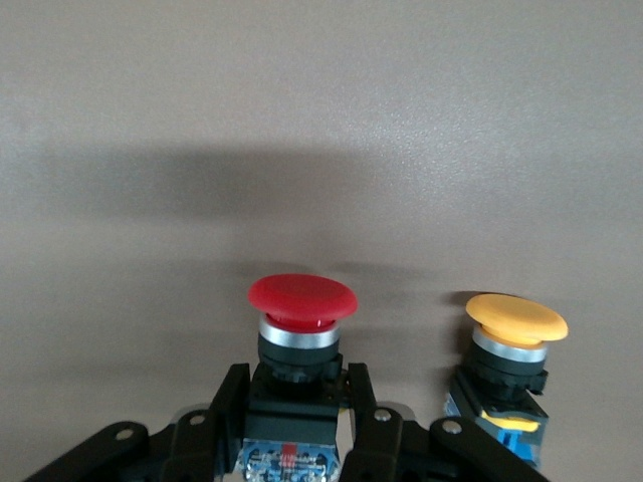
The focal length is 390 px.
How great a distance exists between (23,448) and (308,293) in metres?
0.182

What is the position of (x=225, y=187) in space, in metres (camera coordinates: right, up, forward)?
(-0.043, 0.024, 0.171)

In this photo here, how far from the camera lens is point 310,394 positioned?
13.7cm

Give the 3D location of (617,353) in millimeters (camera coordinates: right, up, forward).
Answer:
(140, -53, 184)

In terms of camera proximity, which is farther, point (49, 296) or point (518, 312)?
point (49, 296)

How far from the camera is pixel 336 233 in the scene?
17.4 centimetres

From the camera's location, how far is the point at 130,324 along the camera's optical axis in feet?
0.605

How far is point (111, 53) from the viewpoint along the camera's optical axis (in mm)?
160

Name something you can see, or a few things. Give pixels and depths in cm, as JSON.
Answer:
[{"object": "brown table", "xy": [323, 121], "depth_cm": 16.4}, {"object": "orange-yellow-capped button", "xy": [512, 346], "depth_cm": 15.3}, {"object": "black-and-blue button", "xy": [301, 346], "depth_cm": 13.2}]

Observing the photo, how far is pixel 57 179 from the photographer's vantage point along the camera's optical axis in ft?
0.561

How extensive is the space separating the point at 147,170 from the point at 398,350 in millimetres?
141

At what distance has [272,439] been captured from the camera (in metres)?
0.135

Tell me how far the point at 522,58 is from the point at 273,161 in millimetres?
111

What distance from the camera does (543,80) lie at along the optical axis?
16.0 cm

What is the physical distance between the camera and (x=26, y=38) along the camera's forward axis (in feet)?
0.523

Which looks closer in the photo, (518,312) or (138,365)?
(518,312)

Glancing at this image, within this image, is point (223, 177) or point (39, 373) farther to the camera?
point (39, 373)

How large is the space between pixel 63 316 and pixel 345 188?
0.147 metres
